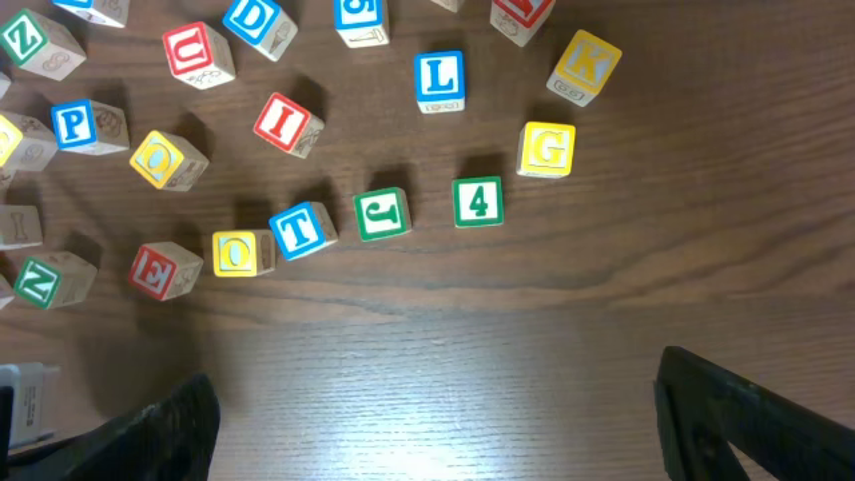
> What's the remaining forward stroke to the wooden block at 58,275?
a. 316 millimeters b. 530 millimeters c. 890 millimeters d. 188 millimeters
d. 188 millimeters
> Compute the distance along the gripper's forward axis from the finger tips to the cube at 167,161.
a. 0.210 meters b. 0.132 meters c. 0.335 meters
a. 0.210 meters
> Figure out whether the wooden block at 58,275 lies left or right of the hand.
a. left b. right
a. left
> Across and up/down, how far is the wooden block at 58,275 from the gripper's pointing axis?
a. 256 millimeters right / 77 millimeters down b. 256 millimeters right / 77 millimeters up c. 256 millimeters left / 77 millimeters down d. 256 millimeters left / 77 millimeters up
c. 256 millimeters left / 77 millimeters down
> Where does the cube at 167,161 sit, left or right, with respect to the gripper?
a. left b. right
a. left
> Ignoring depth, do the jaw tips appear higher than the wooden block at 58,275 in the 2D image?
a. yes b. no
b. no
